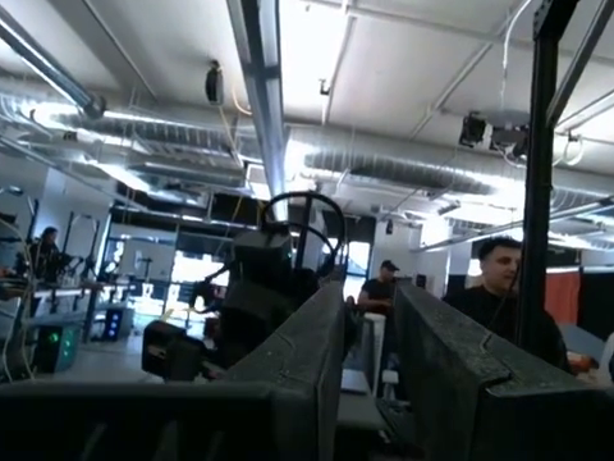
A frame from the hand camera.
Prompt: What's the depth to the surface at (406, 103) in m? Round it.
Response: 3.3 metres.

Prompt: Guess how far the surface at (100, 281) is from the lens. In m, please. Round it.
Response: 4.8 metres.

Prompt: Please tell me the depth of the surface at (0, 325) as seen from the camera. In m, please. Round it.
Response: 4.0 metres.

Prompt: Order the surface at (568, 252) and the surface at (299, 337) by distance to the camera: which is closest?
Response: The surface at (299, 337).

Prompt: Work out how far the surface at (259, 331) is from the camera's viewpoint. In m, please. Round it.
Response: 0.4 metres.

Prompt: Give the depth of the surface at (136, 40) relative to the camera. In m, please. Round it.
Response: 3.1 metres.

